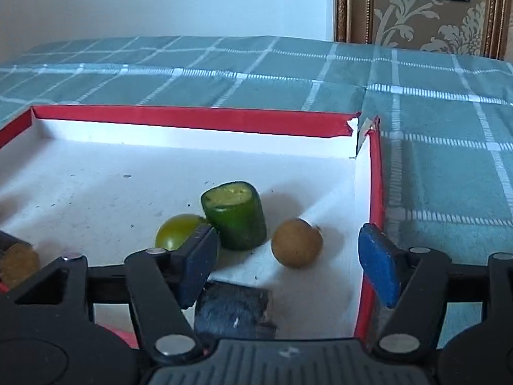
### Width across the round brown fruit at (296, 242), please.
The round brown fruit at (296, 242): about 1.0 inches.

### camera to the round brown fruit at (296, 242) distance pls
7.4 inches from the camera.

